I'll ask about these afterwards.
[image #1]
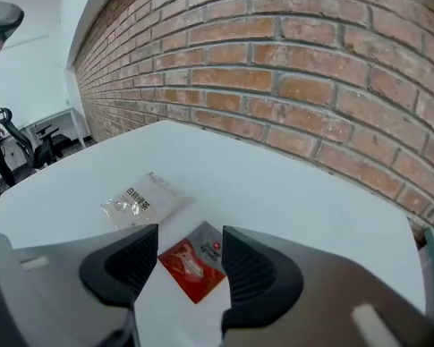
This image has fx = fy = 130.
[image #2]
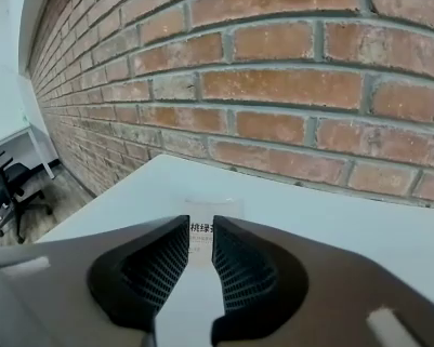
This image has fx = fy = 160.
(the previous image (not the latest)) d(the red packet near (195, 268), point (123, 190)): 15.1 cm
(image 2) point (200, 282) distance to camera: 15.8 cm
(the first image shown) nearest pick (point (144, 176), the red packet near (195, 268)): The red packet near (195, 268)
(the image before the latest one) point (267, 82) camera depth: 25.2 cm
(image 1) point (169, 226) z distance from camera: 15.3 cm
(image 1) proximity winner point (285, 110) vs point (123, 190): Point (123, 190)
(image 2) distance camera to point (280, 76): 17.9 cm
